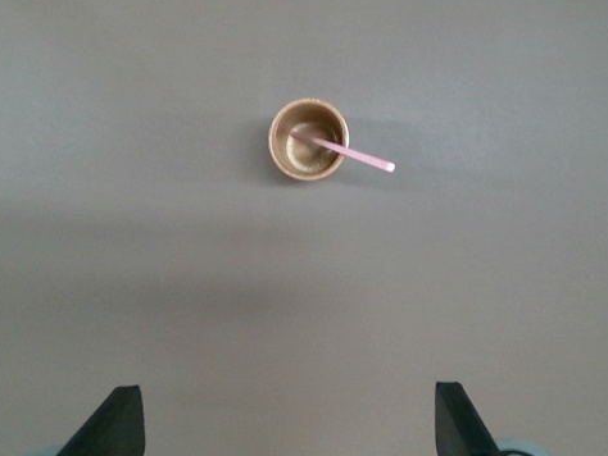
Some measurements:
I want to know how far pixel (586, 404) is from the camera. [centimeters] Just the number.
63.7
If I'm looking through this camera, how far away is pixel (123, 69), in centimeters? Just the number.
62.7
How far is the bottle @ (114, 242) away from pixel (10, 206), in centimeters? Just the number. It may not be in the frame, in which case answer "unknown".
unknown
